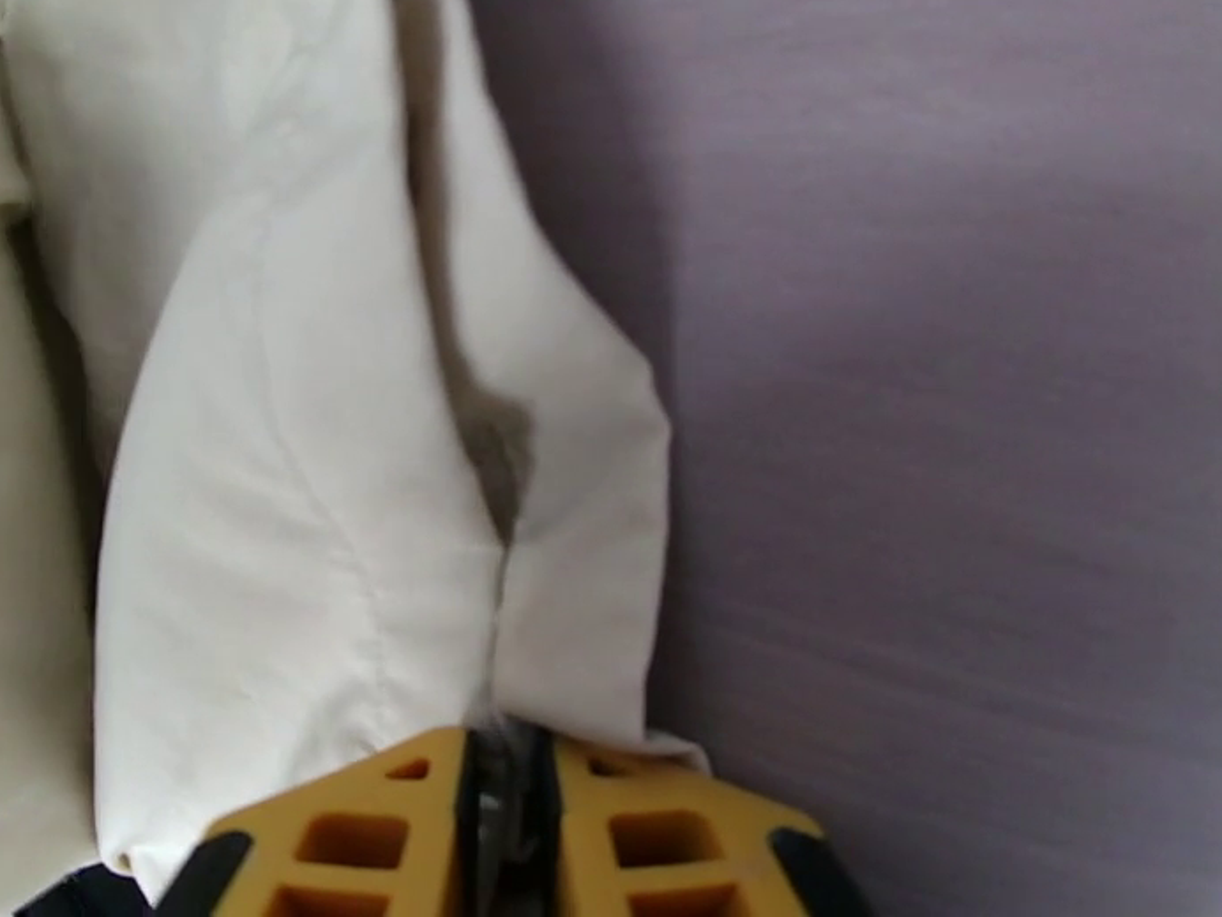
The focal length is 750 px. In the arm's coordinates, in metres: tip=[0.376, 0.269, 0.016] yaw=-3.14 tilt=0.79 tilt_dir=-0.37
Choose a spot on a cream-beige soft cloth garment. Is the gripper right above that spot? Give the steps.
Cream-beige soft cloth garment: pixel (272, 168)
Where the gripper would land: (542, 757)
Offset right in the picture ≈ -0.046 m
Offset up in the picture ≈ 0.076 m
Picture right, in the arm's axes = (cos(yaw), sin(yaw)) = (cos(-3.14), sin(-3.14)) = (-1.000, -0.002)
Picture up, in the arm's axes = (-sin(yaw), cos(yaw)) = (0.002, -1.000)
Move = offset right × picture right + offset up × picture up = -0.046 × (-1.000, -0.002) + 0.076 × (0.002, -1.000) = (0.046, -0.076) m
Target = tip + move = (0.376, 0.269) + (0.046, -0.076) = (0.422, 0.193) m
Distance to move = √(0.046² + (-0.076)²) = 0.089 m
Lined up (within 0.02 m)? 0.089 ≥ 0.02, so no
